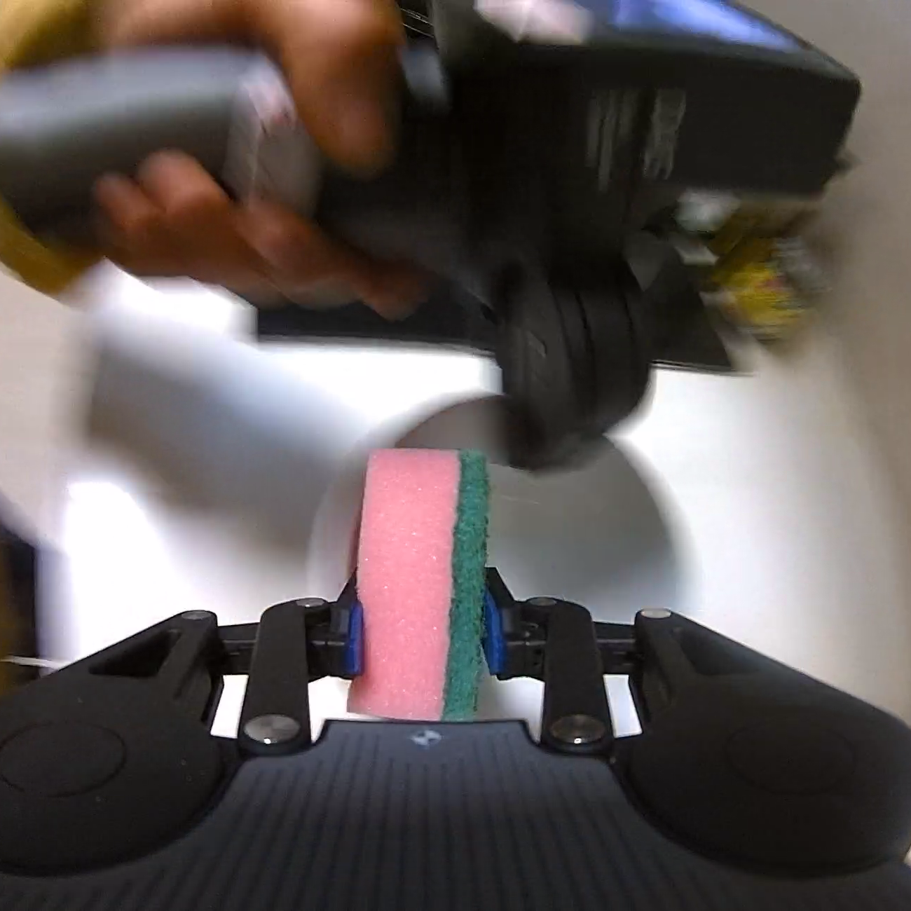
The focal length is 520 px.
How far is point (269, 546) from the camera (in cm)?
22.3
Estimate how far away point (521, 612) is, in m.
0.099
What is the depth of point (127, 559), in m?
0.203
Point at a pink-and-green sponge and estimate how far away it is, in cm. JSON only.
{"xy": [422, 582], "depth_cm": 11.4}
